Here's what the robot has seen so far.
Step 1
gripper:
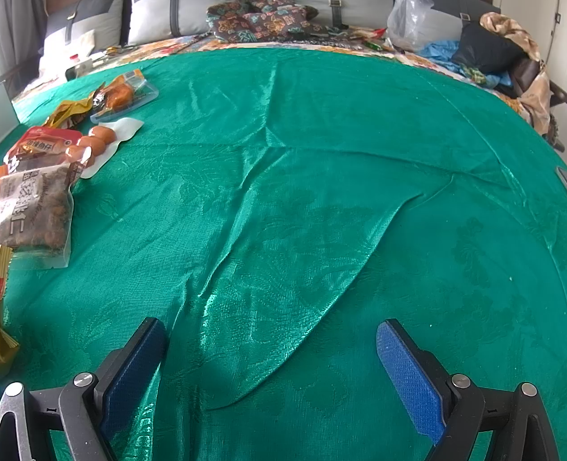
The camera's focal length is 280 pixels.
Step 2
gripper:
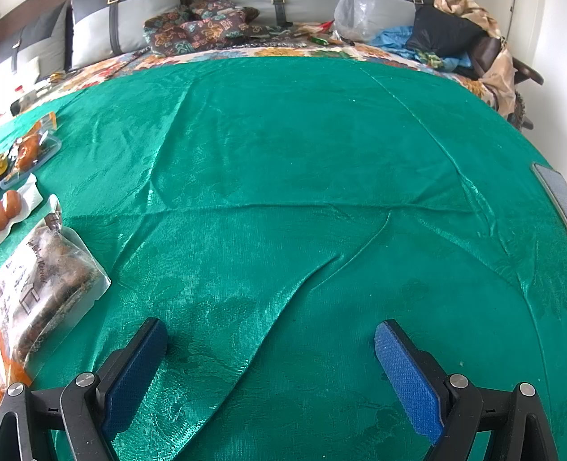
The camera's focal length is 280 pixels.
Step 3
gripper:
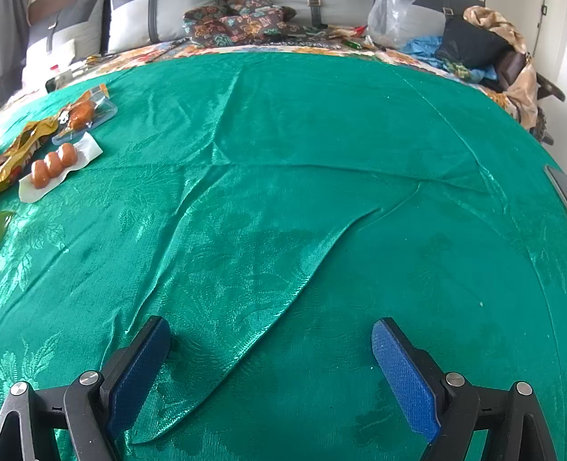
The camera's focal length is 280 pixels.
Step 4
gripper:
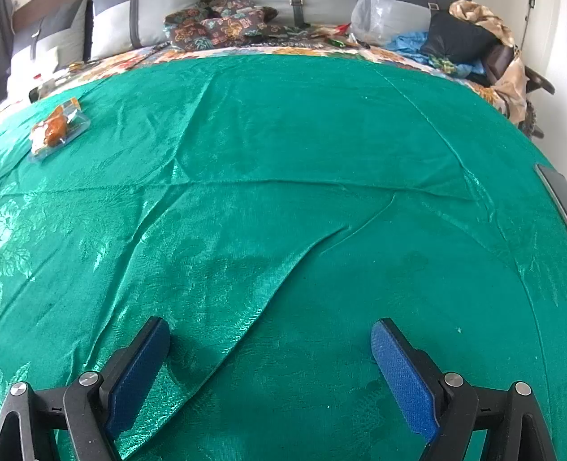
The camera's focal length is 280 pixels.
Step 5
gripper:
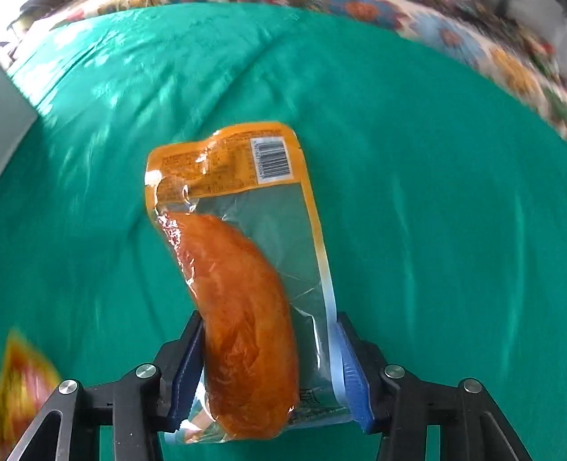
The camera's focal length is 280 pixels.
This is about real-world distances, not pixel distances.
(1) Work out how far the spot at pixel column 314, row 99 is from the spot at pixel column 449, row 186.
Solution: approx. 11.6cm
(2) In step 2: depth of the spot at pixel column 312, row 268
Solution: approx. 13.8cm
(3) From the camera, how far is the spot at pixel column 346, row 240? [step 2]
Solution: approx. 15.0cm
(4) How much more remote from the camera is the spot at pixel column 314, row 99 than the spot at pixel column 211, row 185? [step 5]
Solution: approx. 5.4cm
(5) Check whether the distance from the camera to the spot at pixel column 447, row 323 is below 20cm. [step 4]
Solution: yes
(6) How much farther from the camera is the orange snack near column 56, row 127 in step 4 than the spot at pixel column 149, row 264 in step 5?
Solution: 7.5cm
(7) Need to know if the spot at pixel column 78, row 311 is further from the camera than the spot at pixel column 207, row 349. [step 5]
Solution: yes
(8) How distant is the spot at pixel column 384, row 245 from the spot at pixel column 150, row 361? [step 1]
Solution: approx. 13.0cm
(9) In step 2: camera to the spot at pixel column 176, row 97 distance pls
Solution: approx. 28.2cm
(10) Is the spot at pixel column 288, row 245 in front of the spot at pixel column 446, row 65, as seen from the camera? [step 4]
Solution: yes
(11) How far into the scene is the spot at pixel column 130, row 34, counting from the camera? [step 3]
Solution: approx. 87.7cm
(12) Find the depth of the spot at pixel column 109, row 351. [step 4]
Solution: approx. 10.2cm
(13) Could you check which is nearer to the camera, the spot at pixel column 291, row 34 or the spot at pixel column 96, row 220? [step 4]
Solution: the spot at pixel column 96, row 220
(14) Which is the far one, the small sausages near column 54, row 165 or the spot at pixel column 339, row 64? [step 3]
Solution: the spot at pixel column 339, row 64
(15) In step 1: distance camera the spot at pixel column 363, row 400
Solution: approx. 9.7cm
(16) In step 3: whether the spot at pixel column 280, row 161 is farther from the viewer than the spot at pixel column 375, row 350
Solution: yes
